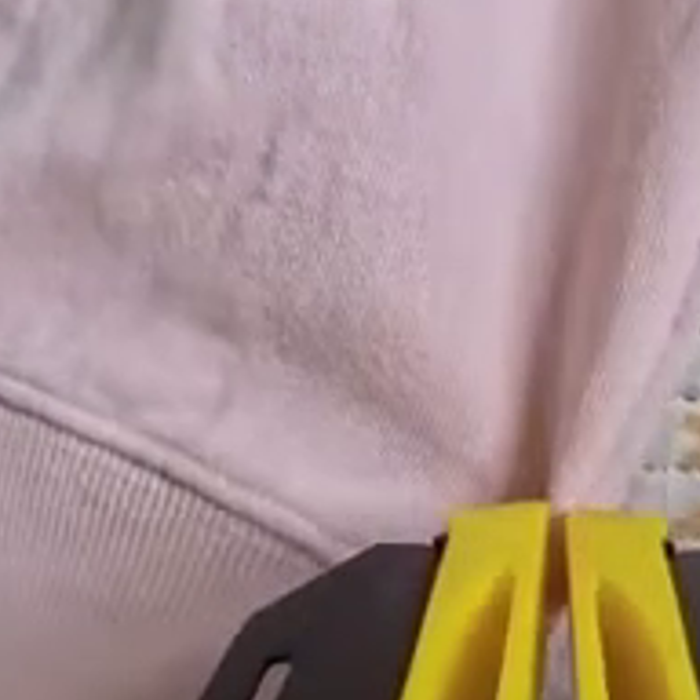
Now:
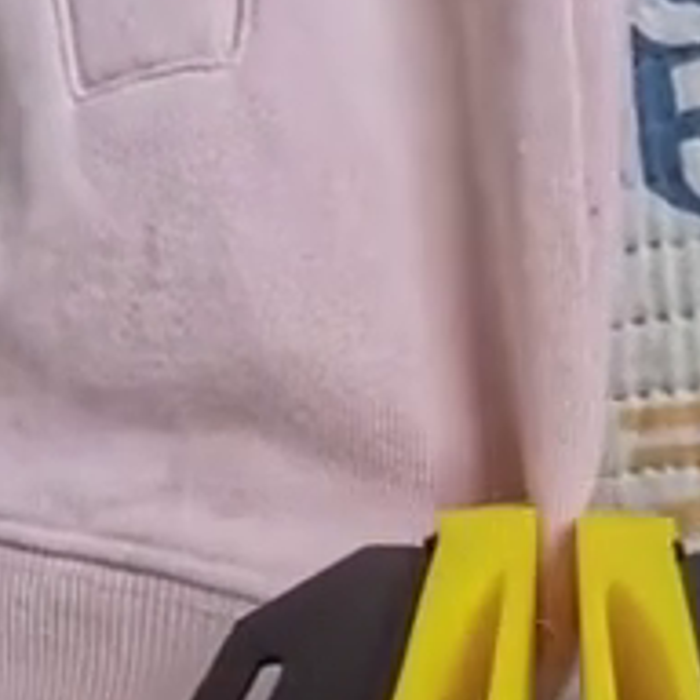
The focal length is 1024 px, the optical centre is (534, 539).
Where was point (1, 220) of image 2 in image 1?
[112, 84]
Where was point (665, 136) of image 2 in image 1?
out of view
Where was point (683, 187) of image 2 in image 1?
out of view
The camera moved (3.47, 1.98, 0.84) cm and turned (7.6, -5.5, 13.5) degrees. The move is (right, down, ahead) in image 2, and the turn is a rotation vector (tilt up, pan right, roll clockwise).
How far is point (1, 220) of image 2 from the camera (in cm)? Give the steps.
Same point in image 1: (112, 84)
Lens distortion: too large to triangulate
Depth by eye ≈ 22.8 cm
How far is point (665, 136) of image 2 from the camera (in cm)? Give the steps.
Same point in image 1: out of view, so can't triangulate
Depth by eye ≈ 22.4 cm
